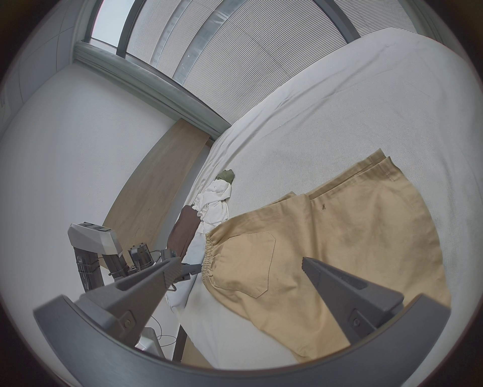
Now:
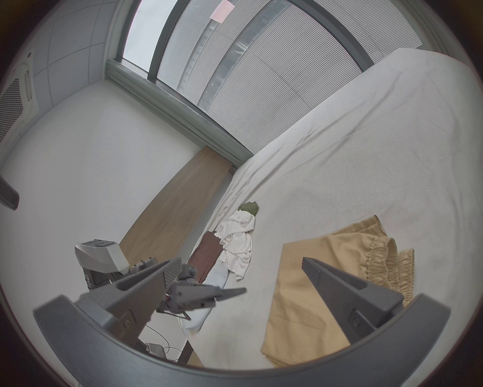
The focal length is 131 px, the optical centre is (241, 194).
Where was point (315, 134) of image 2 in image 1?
[293, 98]
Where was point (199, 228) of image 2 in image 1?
[178, 204]
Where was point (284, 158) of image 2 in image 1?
[260, 124]
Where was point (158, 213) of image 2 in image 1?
[135, 193]
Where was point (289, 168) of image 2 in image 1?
[265, 133]
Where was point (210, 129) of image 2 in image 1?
[184, 100]
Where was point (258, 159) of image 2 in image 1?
[235, 129]
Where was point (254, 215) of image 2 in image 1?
[230, 182]
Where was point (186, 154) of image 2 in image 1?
[160, 128]
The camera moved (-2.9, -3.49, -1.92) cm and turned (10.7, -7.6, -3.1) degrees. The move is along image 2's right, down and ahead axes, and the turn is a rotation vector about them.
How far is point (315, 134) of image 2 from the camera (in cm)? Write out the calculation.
In image 1: (293, 98)
Lens distortion: too large to triangulate
Estimated depth ≈ 53.7 cm
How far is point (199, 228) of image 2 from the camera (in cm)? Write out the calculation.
In image 1: (178, 204)
Lens distortion: small
Corrected for the turn = (178, 204) rotated by (-10.7, 7.6, 3.1) degrees = (196, 225)
Disparity in x = 196 − 199 = -3 px, too small to triangulate
Estimated depth ≈ 105.7 cm
